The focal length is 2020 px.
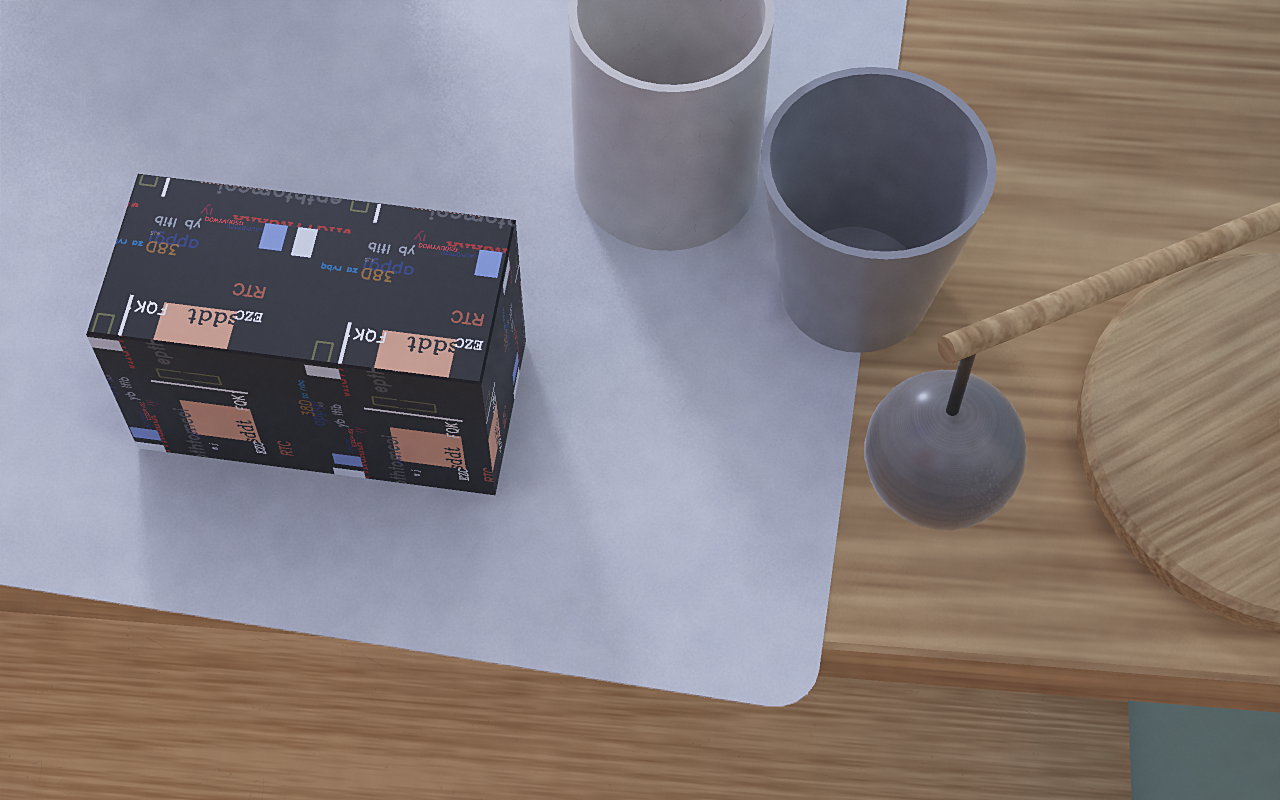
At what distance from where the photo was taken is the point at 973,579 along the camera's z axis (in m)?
0.694

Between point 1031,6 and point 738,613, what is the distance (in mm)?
293

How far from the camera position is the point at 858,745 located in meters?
1.525

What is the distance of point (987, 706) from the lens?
1.541 metres

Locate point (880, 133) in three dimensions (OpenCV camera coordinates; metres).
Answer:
(0.085, -0.095, 0.719)

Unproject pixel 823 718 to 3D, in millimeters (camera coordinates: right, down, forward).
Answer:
(139, 242, 1535)

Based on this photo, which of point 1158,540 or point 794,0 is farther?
point 794,0

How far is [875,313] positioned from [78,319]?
0.952ft

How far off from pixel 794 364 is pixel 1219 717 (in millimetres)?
659

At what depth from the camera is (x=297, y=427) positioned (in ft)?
2.238

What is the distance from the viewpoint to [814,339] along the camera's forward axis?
73.8 cm

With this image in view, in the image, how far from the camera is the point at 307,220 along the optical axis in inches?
26.25

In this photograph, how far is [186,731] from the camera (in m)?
1.527

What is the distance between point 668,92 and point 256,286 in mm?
150

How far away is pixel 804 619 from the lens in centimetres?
68.5

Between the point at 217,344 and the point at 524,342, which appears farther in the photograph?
the point at 524,342
